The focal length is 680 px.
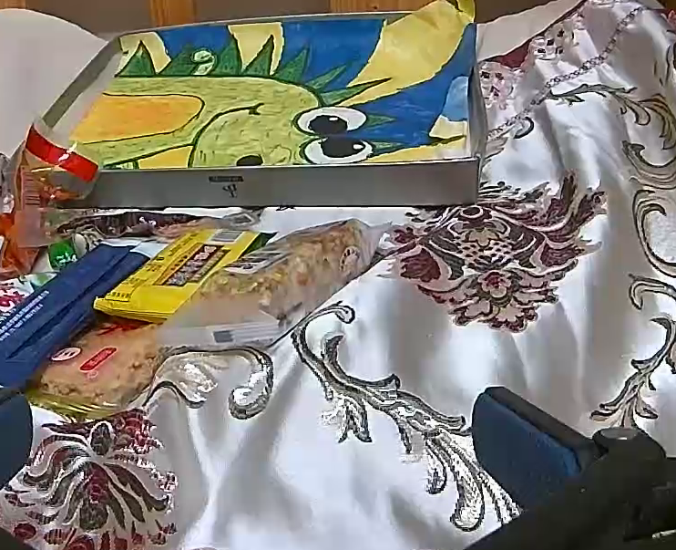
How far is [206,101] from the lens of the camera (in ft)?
1.90

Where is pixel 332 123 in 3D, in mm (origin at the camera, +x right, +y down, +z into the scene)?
(-3, -118, 528)

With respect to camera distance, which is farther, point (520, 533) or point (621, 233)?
point (621, 233)

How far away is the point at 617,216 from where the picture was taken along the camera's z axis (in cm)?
36.6

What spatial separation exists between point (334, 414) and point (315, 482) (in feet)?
0.10

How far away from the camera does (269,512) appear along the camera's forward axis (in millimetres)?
244

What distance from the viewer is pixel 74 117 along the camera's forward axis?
1.860ft

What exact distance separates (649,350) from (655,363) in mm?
11

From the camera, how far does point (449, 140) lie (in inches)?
19.02

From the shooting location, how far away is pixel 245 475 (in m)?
0.26

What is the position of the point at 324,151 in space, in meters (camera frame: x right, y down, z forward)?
(-0.009, -0.090, 0.499)

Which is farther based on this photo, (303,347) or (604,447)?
(303,347)

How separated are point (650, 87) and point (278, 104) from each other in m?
0.30

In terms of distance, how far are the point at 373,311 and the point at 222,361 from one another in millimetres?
71

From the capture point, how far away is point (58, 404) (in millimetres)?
264

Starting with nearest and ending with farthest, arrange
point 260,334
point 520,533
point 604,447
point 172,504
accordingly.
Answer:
1. point 520,533
2. point 604,447
3. point 172,504
4. point 260,334

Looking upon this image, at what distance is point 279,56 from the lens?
24.16 inches

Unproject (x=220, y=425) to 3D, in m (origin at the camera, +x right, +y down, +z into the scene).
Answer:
(-0.047, 0.061, 0.270)

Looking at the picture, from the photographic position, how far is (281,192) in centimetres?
44.7

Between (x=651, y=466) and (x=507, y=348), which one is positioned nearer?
(x=651, y=466)

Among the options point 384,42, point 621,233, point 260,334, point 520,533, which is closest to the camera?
point 520,533

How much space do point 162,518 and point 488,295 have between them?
0.19m

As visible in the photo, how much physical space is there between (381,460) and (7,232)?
11.42 inches
